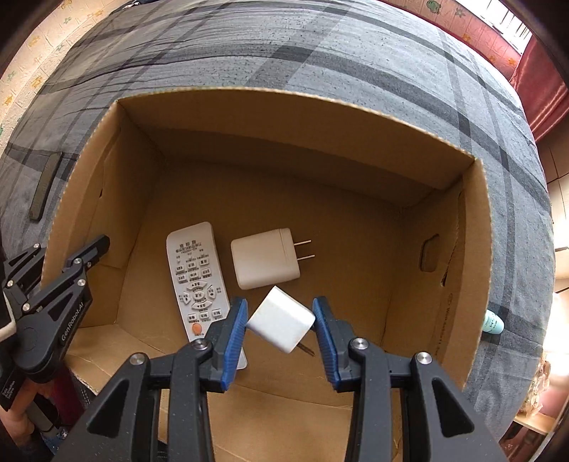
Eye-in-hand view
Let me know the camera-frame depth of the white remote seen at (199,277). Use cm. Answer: approx. 17.7 cm
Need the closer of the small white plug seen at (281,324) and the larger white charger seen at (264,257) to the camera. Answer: the small white plug
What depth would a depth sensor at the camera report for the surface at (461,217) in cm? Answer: approx. 11.0 cm
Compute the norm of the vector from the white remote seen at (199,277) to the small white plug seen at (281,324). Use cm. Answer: approx. 10.0 cm
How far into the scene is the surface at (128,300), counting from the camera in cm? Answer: approx. 19.9 cm
